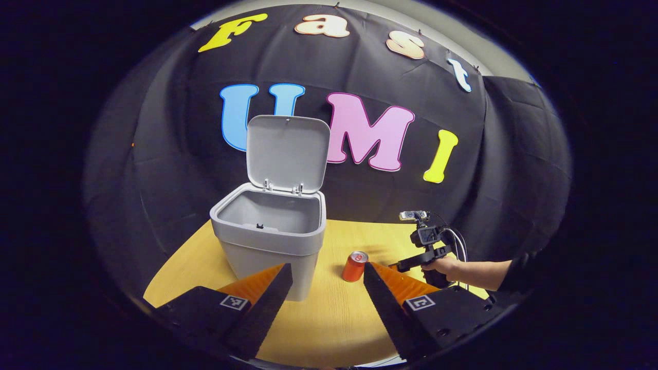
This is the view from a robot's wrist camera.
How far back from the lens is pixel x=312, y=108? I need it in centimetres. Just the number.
51.5
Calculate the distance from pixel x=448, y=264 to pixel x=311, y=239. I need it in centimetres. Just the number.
32.9
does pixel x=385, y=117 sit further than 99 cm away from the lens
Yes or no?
no
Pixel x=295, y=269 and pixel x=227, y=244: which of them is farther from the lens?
pixel x=295, y=269
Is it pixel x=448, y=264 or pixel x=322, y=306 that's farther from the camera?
pixel x=322, y=306
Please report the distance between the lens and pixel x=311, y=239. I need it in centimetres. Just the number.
23.1
